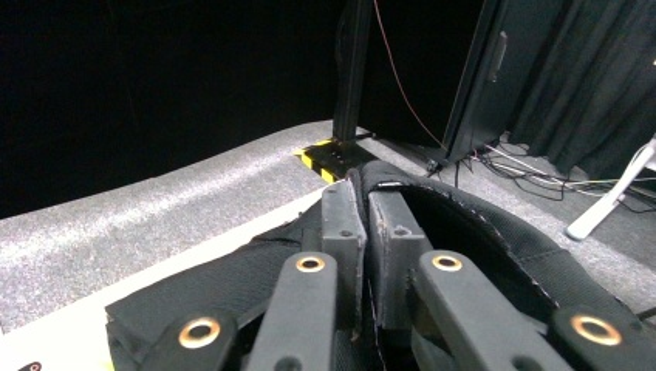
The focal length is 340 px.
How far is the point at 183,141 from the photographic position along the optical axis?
136.4 cm

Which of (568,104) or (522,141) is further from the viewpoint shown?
(522,141)

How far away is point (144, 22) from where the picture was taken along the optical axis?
3.420 feet

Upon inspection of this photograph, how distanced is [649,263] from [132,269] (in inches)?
78.97

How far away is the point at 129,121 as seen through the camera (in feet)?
3.870

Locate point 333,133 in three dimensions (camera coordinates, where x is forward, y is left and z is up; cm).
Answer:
(176.0, -3.1, 27.0)

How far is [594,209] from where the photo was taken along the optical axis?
1.541 m

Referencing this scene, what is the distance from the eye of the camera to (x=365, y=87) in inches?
63.85

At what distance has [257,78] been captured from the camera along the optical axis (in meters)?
1.413

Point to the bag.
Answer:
[497,224]

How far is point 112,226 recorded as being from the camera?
1.328 metres

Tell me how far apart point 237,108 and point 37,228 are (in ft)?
2.965

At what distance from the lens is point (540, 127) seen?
1894 millimetres

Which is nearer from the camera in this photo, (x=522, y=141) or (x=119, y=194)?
(x=119, y=194)

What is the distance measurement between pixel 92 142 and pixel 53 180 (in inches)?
7.12

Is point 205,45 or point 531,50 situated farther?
point 531,50

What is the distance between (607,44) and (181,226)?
2081 millimetres

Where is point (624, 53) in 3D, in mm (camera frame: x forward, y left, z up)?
(1499, -1331, 593)
